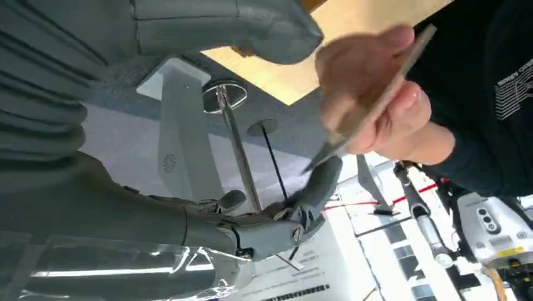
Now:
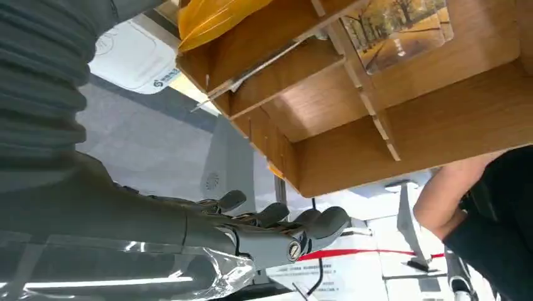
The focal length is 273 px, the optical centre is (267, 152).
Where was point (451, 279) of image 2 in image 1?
[412, 207]
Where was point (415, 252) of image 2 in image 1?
[378, 201]
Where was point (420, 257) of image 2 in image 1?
[383, 204]
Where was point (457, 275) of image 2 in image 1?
[416, 202]
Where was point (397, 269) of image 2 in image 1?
[365, 223]
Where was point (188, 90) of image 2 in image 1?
out of view
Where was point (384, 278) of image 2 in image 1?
[356, 236]
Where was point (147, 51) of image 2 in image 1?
out of view
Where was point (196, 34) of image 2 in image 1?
out of view
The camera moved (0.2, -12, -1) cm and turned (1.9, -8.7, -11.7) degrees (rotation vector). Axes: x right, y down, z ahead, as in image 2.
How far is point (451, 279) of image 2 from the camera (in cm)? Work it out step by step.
In image 1: (412, 207)
Lens distortion: small
Corrected for the turn = (412, 207) rotated by (-1.9, 8.7, 11.7) degrees = (454, 258)
Disparity in y = 258 - 279 = -21 px
Pixels from centre = 258 - 152 = 106 px
Depth = (focal length × move down - pixels from centre × move ahead) / disparity = (273 × (-12) - 106 × (-1)) / (-21) = (-3276 - (-106)) / (-21) = -3170 / (-21) = 151.0 cm
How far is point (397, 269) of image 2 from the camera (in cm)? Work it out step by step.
In image 1: (365, 223)
Lens distortion: small
Corrected for the turn = (365, 223) rotated by (-1.9, 8.7, 11.7) degrees = (397, 262)
Disparity in y = 262 - 269 = -7 px, too small to triangulate
Depth ≈ 508.3 cm
